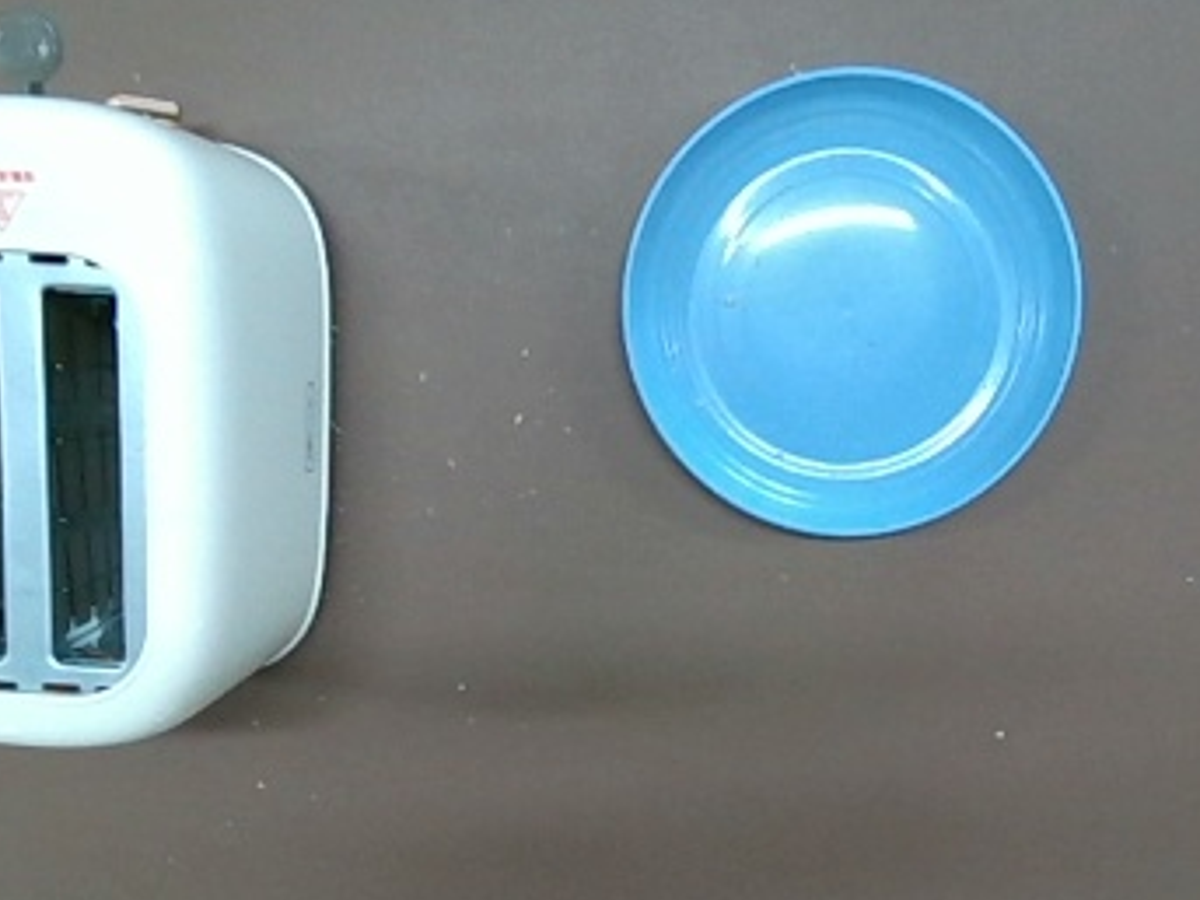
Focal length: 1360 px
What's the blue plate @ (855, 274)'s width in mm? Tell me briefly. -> Around 197 millimeters across.
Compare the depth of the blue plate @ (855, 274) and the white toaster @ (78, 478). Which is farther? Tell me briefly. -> Farther: the blue plate
